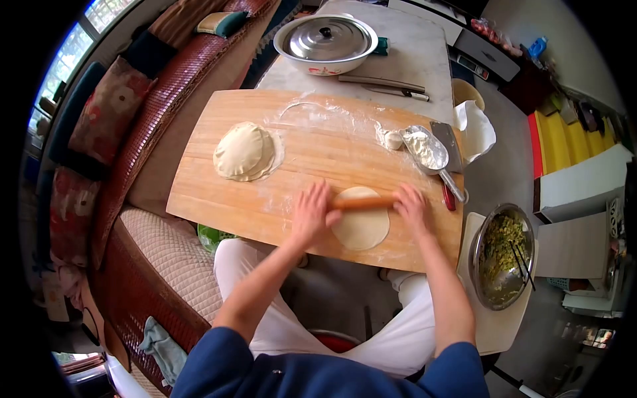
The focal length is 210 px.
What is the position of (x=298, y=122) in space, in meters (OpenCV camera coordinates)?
(-0.095, -0.260, 0.581)

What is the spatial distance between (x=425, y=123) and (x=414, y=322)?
1.968 ft

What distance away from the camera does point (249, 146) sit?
1.735 ft

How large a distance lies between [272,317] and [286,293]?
493 millimetres

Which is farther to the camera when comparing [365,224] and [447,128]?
[447,128]

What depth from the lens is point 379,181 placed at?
1.771 ft

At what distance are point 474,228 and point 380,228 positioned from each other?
347mm

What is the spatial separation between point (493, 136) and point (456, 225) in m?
0.450

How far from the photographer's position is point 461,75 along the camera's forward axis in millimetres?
1173

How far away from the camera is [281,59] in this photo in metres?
0.657

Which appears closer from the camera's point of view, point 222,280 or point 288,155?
point 222,280

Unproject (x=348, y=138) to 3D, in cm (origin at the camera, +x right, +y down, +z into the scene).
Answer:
(5.3, -20.2, 57.1)

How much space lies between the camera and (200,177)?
55.0 centimetres

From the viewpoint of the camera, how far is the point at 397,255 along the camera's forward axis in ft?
1.674

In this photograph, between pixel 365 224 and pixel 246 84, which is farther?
pixel 246 84

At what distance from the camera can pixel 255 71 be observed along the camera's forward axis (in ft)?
3.400

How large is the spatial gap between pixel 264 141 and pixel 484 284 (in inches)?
33.99

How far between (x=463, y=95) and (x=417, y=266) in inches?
38.22

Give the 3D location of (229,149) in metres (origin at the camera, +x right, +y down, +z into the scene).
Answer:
(-0.291, -0.168, 0.522)

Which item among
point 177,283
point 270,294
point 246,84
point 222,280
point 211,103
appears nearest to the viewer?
point 270,294

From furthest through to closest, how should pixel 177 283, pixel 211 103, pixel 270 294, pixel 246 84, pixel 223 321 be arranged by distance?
pixel 246 84 > pixel 211 103 > pixel 177 283 > pixel 270 294 > pixel 223 321

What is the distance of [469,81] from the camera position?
116.9 centimetres

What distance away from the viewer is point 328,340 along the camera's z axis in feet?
1.530
